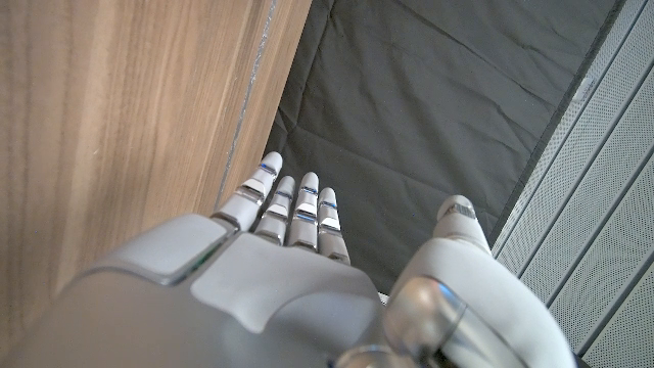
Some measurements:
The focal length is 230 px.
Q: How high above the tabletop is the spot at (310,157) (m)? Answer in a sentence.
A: Relative to the tabletop, the height of the spot at (310,157) is 0.129 m.
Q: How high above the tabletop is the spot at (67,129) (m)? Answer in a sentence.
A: Measured up from the tabletop, the spot at (67,129) is at 0.000 m.
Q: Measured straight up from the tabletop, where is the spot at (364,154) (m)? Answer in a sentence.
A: The spot at (364,154) is 0.275 m above the tabletop.
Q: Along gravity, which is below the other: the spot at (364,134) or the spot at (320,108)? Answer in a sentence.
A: Of the spot at (364,134) and the spot at (320,108), the spot at (320,108) is lower.
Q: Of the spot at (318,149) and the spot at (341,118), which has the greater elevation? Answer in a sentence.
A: The one that's higher is the spot at (341,118).
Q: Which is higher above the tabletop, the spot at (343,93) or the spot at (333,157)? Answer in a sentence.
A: The one that's higher is the spot at (333,157).
